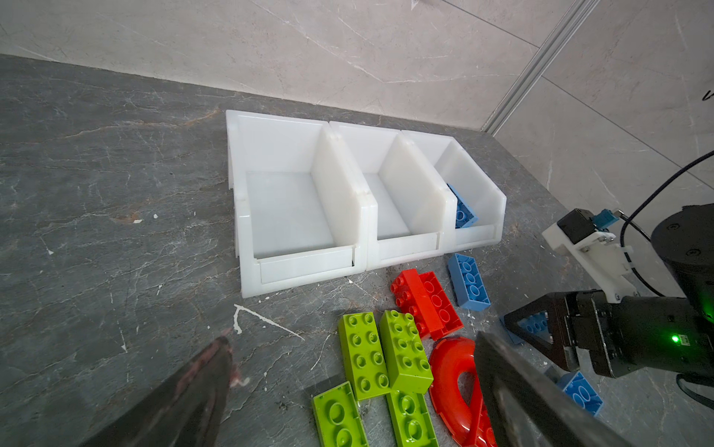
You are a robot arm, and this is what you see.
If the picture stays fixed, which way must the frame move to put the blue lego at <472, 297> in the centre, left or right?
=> Right
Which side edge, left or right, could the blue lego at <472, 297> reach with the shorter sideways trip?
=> Right
